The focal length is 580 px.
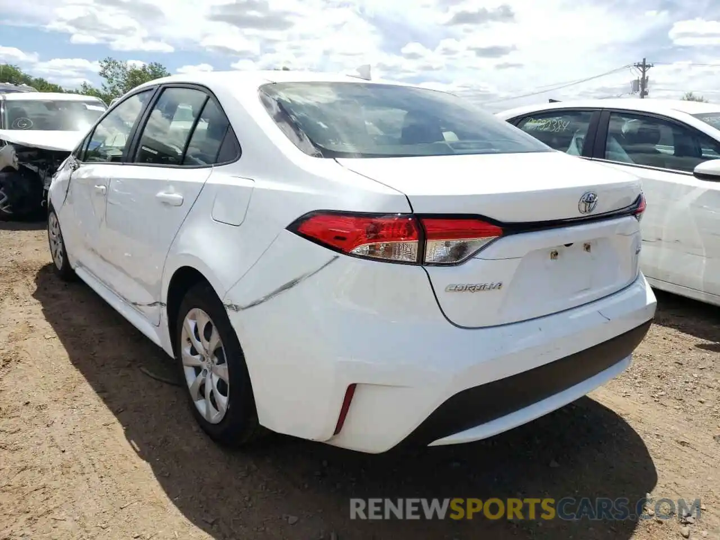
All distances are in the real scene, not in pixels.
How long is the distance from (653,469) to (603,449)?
22cm

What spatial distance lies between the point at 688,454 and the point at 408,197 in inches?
74.2

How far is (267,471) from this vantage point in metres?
2.45

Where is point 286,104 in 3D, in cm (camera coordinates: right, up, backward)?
(-31, 69, -243)

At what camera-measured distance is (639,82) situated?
43.6m

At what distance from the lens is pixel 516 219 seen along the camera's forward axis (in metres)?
1.89

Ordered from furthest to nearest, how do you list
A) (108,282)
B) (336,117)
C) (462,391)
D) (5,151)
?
(5,151), (108,282), (336,117), (462,391)

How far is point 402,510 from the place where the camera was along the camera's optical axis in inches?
88.7

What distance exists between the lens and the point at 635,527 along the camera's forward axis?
2.16 meters

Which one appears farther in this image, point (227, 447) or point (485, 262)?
point (227, 447)

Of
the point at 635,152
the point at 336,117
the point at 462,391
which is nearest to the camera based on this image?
the point at 462,391

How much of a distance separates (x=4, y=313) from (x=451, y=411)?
3737mm

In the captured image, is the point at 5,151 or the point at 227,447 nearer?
the point at 227,447

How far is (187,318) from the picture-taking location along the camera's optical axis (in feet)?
8.52

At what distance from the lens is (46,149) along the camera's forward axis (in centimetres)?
692

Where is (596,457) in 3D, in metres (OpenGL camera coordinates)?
(1.05, -0.83, -2.59)

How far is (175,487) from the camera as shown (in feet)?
7.70

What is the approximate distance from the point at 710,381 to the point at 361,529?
2326mm

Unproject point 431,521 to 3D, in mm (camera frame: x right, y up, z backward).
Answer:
(271, -952, -2201)

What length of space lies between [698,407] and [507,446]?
1155 millimetres

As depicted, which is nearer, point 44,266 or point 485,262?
point 485,262

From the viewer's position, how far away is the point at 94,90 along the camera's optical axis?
158ft

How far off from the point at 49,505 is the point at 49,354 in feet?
5.07
